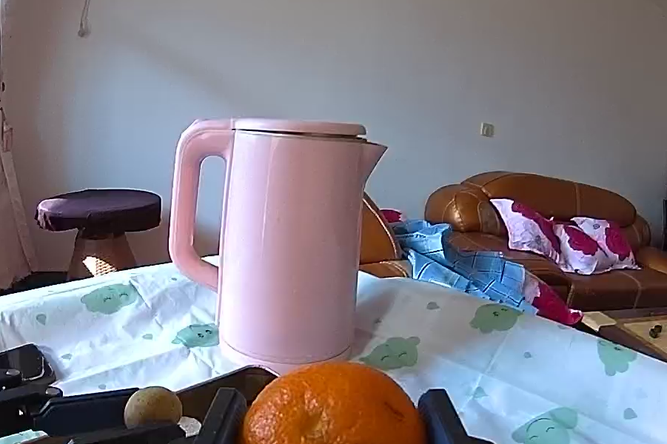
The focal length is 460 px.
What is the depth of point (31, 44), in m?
1.807
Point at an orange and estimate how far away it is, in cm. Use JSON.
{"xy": [329, 442], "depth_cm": 9.3}
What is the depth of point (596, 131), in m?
3.004
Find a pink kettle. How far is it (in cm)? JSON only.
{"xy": [284, 282], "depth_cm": 39.7}
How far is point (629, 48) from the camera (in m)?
2.859
